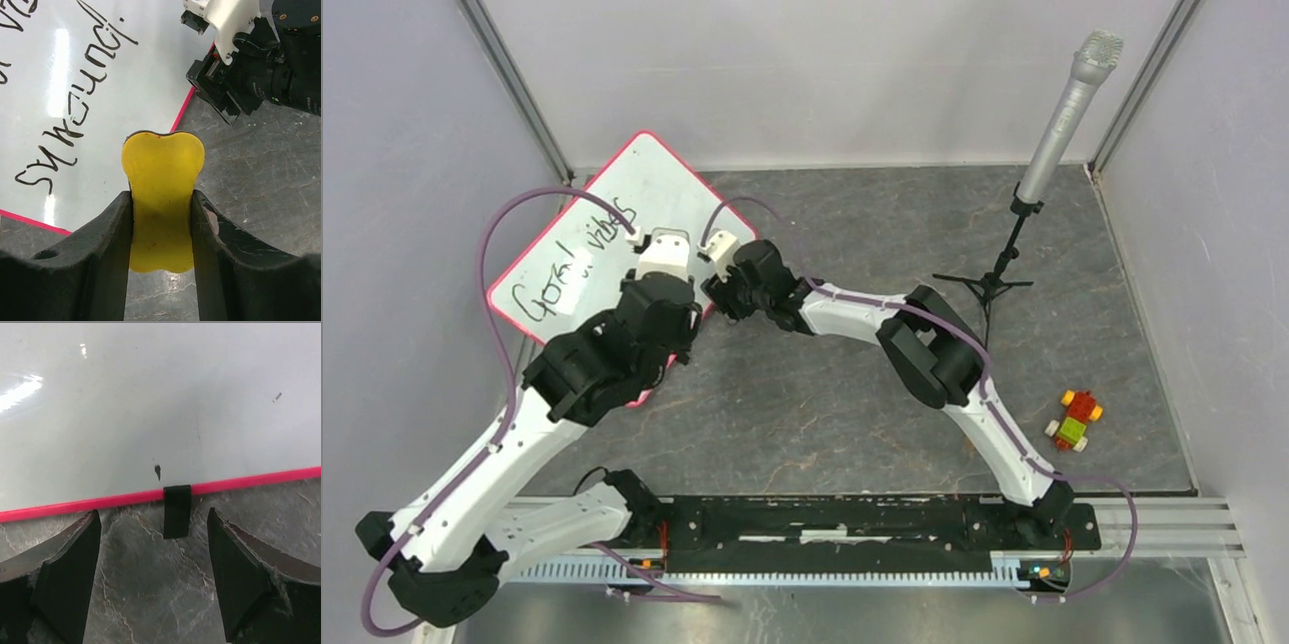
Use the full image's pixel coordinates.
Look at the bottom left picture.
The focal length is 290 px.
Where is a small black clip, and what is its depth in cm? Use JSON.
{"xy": [177, 511], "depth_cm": 14.2}
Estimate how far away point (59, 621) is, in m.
0.09
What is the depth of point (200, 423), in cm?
12.7
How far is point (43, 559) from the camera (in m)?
0.09
